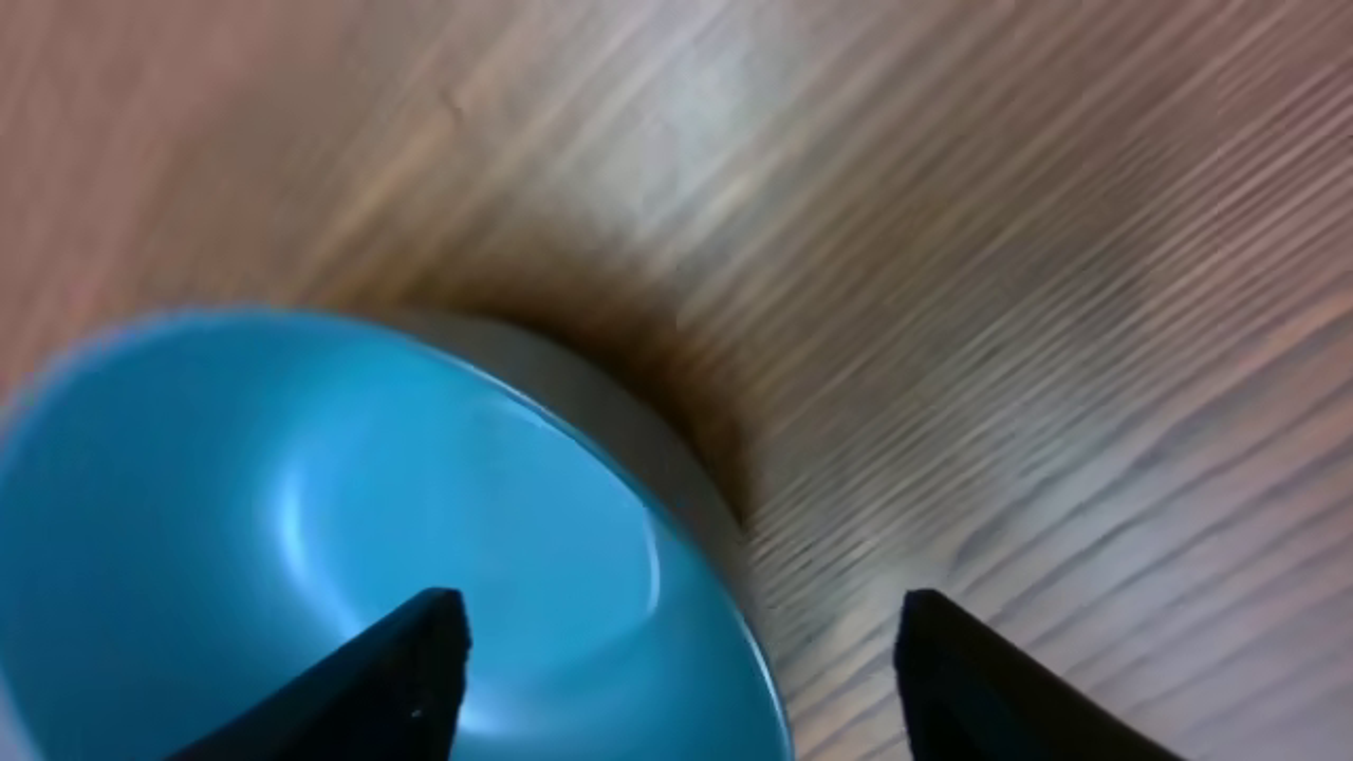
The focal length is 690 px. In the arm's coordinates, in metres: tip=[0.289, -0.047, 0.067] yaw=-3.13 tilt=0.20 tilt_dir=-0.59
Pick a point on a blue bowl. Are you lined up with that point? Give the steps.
Blue bowl: pixel (318, 527)
Where the gripper would land: (723, 422)
Offset right in the picture ≈ -0.111 m
Offset up in the picture ≈ -0.036 m
Picture right, in the arm's axes = (cos(yaw), sin(yaw)) = (cos(-3.13), sin(-3.13)) = (-1.000, -0.012)
Picture up, in the arm's axes = (-sin(yaw), cos(yaw)) = (0.012, -1.000)
Move = offset right * picture right + offset up * picture up = -0.111 * (-1.000, -0.012) + (-0.036) * (0.012, -1.000) = (0.111, 0.037) m
Goal = tip + move = (0.289, -0.047) + (0.111, 0.037) = (0.400, -0.010) m
Length of the move = sqrt(0.111^2 + 0.037^2) = 0.117 m
Lined up (within 0.02 m)? 0.117 >= 0.02, so no
